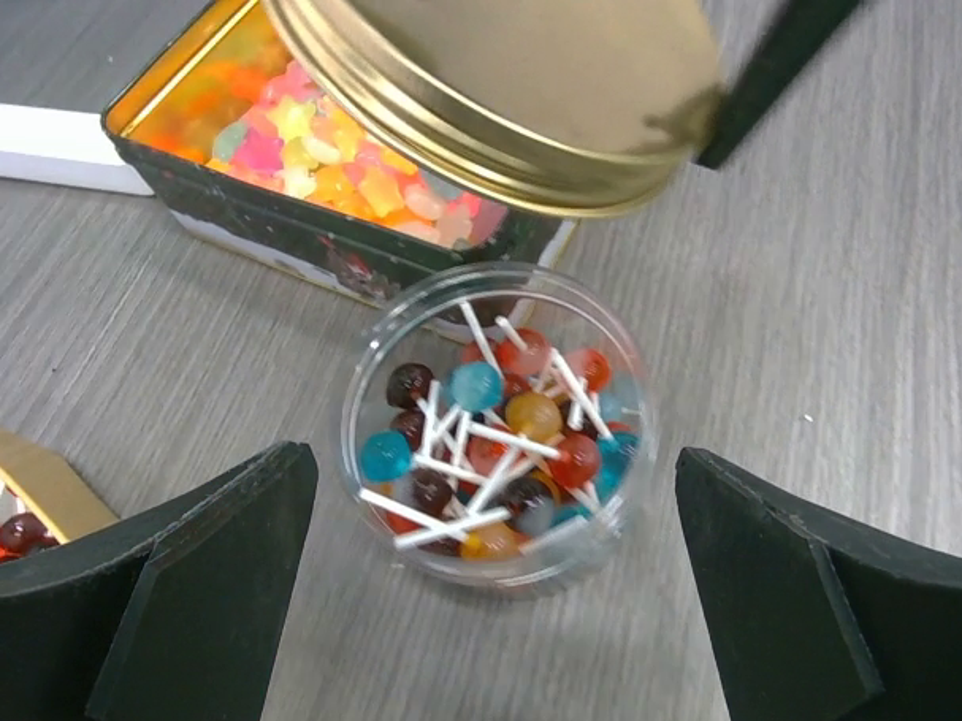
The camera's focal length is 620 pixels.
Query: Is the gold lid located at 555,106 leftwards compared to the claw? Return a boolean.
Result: false
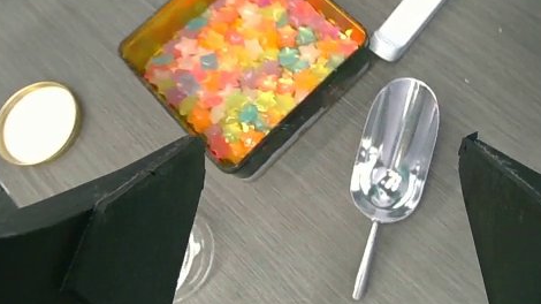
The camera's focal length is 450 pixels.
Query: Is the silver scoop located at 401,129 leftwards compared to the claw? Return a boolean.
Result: false
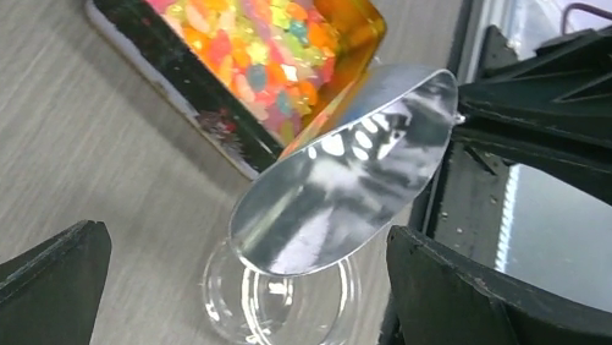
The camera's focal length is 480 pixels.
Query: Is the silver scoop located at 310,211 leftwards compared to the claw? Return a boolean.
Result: false
